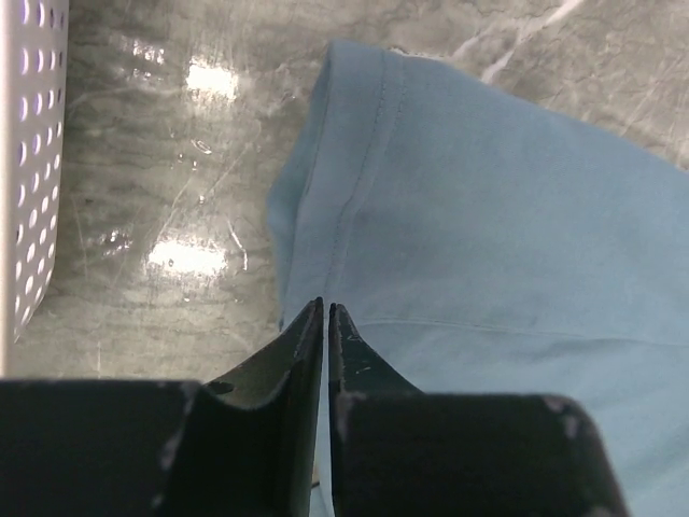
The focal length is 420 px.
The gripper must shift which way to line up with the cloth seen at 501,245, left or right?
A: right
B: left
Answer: A
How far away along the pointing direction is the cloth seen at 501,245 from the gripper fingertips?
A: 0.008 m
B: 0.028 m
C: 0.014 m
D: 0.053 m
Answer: D
